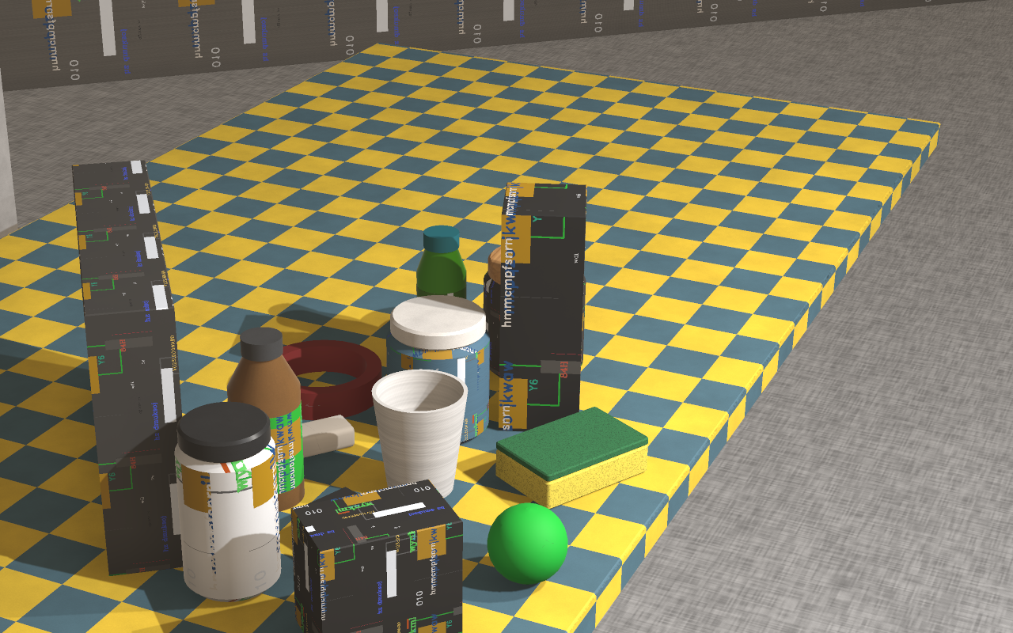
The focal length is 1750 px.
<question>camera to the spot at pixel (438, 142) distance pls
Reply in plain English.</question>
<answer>The distance between the lens and the spot at pixel (438, 142) is 2.03 m.</answer>
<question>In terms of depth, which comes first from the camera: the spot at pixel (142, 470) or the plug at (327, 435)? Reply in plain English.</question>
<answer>When the spot at pixel (142, 470) and the plug at (327, 435) are compared by distance to the camera, the closer is the spot at pixel (142, 470).</answer>
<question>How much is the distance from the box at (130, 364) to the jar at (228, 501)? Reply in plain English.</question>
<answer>The actual distance between the box at (130, 364) and the jar at (228, 501) is close to 0.11 m.</answer>
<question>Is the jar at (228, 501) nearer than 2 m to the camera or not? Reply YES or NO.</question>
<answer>YES.</answer>
